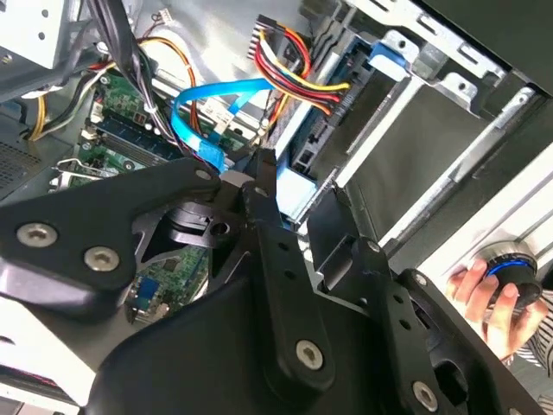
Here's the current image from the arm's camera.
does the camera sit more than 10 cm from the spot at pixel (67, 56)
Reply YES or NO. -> YES.
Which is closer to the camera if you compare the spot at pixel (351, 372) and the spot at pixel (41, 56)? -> spot at pixel (351, 372)
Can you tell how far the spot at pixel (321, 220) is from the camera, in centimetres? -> 14.6
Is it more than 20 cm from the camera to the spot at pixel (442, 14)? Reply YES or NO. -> NO.
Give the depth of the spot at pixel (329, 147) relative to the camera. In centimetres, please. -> 18.5
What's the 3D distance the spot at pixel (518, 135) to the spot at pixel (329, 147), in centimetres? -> 8.8
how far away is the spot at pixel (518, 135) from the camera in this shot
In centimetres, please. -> 15.6
